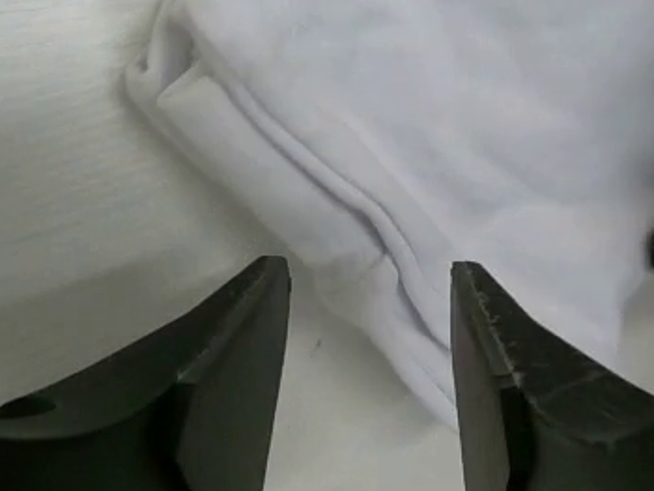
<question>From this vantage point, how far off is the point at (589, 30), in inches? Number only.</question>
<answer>9.6</answer>
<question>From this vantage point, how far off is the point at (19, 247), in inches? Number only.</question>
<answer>7.4</answer>
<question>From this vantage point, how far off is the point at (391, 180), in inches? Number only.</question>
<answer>8.3</answer>
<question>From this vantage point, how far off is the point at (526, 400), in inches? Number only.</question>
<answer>3.0</answer>
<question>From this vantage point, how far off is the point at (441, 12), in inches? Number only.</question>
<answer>8.4</answer>
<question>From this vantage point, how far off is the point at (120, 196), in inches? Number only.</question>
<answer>7.7</answer>
